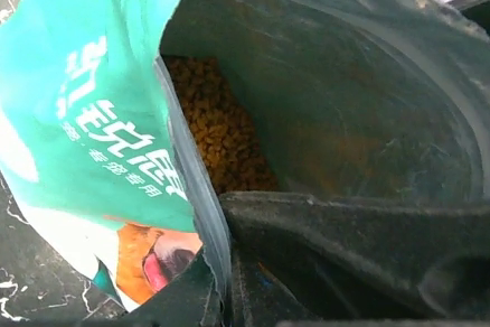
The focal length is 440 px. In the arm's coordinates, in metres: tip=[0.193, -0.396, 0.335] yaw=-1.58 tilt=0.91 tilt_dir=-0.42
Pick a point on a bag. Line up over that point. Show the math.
Bag: pixel (377, 93)
Spot straight below the gripper: (80, 190)
Gap right in the picture: about 0.038 m
Gap up in the picture: about 0.050 m
Picture right, in the arm's axes = (cos(yaw), sin(yaw)) = (cos(-1.58), sin(-1.58)) = (-0.009, -1.000)
Picture up, in the arm's axes = (-sin(yaw), cos(yaw)) = (1.000, -0.009)
Move = gap right * picture right + gap up * picture up = 0.038 * (-0.009, -1.000) + 0.050 * (1.000, -0.009) = (0.050, -0.038) m
Goal = tip + move = (0.193, -0.396) + (0.050, -0.038) = (0.243, -0.434) m
Length of the move = sqrt(0.050^2 + (-0.038)^2) = 0.063 m
Already lined up (within 0.02 m)? 0.063 >= 0.02, so no
